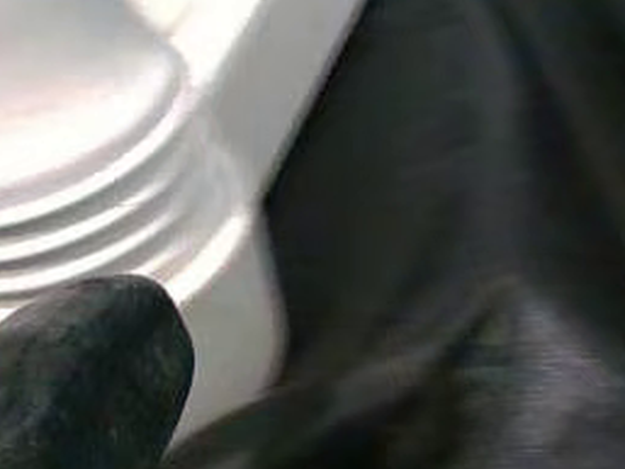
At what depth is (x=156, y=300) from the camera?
9.8 cm

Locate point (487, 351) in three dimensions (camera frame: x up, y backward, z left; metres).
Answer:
(-0.018, -0.155, -0.028)

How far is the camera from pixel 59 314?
86mm

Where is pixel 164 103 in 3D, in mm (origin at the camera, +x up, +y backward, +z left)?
(18, -131, 19)

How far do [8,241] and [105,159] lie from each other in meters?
0.016

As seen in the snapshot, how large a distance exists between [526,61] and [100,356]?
0.543ft

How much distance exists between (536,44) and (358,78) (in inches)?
1.71

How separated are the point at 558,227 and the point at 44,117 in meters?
0.094

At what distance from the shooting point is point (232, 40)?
0.186 meters

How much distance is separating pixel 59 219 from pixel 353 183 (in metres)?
0.087

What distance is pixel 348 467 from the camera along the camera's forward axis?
144mm

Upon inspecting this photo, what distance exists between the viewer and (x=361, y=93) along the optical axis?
9.07 inches

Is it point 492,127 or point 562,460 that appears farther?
point 492,127

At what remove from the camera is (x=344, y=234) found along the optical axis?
189 mm

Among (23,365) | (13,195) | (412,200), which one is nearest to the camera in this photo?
(23,365)

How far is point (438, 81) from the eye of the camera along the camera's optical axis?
0.747ft

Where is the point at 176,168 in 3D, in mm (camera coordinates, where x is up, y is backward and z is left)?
(9, -132, 18)

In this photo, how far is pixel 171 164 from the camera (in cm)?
13.2

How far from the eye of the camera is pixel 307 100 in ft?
0.739

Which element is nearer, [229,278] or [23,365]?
[23,365]

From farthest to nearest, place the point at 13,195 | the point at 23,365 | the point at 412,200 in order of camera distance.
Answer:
the point at 412,200
the point at 13,195
the point at 23,365

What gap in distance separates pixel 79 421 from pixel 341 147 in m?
0.143

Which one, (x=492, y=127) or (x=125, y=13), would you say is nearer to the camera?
(x=125, y=13)
